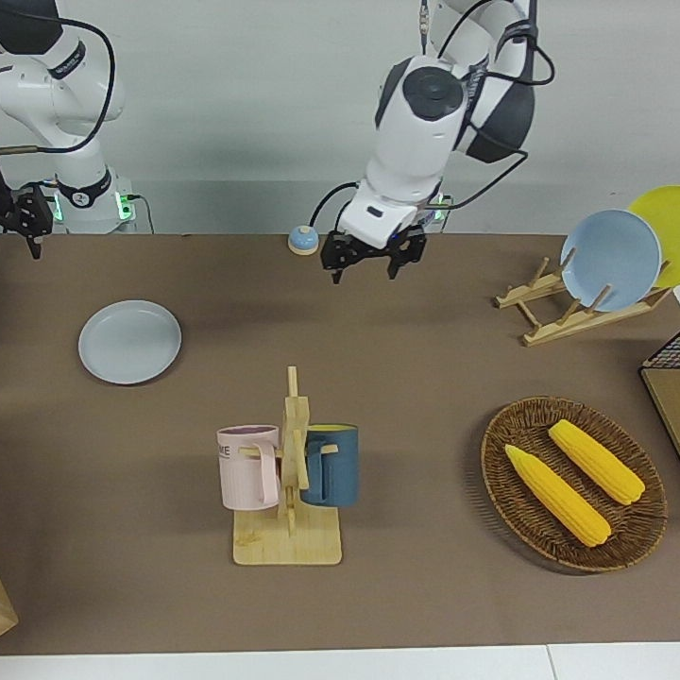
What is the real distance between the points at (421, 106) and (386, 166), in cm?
8.4
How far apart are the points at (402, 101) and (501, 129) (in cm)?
14.2
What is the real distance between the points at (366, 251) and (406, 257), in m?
0.086
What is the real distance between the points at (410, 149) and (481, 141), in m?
0.114
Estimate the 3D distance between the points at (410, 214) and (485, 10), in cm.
29.9
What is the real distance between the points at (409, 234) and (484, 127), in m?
0.189
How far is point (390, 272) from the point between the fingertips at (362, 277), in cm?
4.5
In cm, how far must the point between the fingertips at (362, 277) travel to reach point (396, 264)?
5.7
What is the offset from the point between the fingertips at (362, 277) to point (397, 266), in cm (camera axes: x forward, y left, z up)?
-2.8, -4.9, 1.3
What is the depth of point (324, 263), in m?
0.859
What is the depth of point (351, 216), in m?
0.725
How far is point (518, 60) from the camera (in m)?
0.706
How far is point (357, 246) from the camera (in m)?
0.833
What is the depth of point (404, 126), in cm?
63.3
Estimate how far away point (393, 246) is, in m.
0.801
